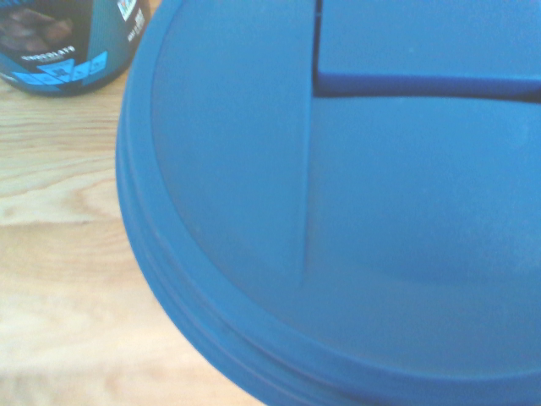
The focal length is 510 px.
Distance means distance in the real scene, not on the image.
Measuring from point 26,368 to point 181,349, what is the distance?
0.322 feet

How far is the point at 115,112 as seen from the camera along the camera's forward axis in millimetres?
387

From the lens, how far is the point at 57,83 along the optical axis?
36.5 cm

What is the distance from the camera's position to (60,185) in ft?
1.21

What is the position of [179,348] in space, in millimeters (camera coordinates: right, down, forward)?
(-59, 96, 328)

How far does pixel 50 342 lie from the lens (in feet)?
1.09

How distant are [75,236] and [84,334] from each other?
67 mm

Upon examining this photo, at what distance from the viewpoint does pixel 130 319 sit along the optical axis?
0.34 m

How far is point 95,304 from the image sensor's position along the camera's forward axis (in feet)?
1.11

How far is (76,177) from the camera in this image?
369 millimetres

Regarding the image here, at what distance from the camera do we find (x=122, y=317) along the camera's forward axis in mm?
336

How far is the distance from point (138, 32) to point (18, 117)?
11.1 cm

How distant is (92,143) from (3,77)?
0.07 metres

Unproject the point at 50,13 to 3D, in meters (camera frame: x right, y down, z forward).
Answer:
(-0.132, -0.110, 0.308)

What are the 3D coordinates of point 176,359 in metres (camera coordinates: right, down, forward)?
(-0.061, 0.102, 0.326)

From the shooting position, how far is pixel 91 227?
35.7 cm

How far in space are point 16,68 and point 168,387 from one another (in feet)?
0.76

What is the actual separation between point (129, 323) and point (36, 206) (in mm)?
108
